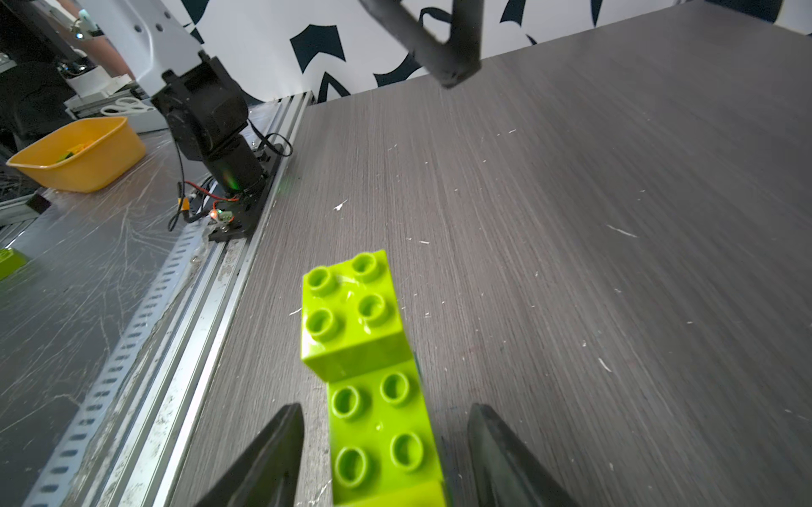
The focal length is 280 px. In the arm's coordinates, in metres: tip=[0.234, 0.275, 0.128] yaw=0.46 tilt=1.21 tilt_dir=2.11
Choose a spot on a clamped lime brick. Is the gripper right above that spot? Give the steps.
Clamped lime brick: pixel (353, 336)
Where the gripper would land: (393, 417)
Gap right in the image ≈ -0.006 m
Gap up in the image ≈ 0.014 m
Image right, in the arm's axes = (cos(yaw), sin(yaw)) = (cos(0.46), sin(0.46)) = (0.896, 0.444)
Image up, in the arm's axes = (-sin(yaw), cos(yaw)) = (-0.444, 0.896)
Move = gap right × image right + gap up × image up = -0.006 × (0.896, 0.444) + 0.014 × (-0.444, 0.896) = (-0.012, 0.010) m
New position = tip + move = (0.234, 0.275) + (-0.012, 0.010) = (0.222, 0.285) m
Length of the move = √((-0.012)² + 0.010²) = 0.016 m
Lined up (within 0.02 m)? 0.016 < 0.02, so yes
